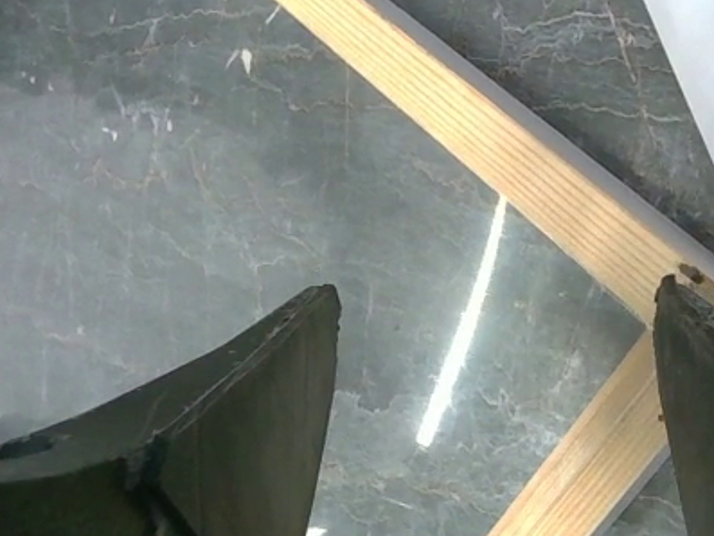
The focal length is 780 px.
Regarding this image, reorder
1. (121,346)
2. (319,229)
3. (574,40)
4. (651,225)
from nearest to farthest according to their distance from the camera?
(651,225)
(574,40)
(319,229)
(121,346)

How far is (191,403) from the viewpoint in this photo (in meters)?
0.094

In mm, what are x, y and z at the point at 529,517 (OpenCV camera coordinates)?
(40, 57, 177)

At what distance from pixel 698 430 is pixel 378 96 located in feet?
0.453

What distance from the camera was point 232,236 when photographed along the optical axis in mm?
259

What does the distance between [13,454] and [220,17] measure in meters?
0.205

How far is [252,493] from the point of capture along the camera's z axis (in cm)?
10.3

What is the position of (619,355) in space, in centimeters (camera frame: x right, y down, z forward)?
(6.0, 2.0, 17.3)

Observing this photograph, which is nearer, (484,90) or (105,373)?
(484,90)

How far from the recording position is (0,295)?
35.3 cm

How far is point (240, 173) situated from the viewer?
0.838 feet

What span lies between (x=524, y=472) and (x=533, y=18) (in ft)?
0.368

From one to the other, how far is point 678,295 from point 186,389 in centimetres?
8.0

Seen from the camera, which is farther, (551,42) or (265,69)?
(265,69)

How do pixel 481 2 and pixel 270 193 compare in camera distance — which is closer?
pixel 481 2

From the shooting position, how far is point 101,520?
67mm

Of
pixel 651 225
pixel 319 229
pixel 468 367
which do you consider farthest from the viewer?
pixel 319 229

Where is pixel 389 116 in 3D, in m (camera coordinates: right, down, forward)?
(0.009, -0.042, 0.215)

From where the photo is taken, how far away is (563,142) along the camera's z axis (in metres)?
0.172

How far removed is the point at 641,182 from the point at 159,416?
0.120 metres

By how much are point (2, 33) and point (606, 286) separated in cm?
29.1

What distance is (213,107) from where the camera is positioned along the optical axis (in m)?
0.263

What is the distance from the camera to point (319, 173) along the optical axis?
0.233m
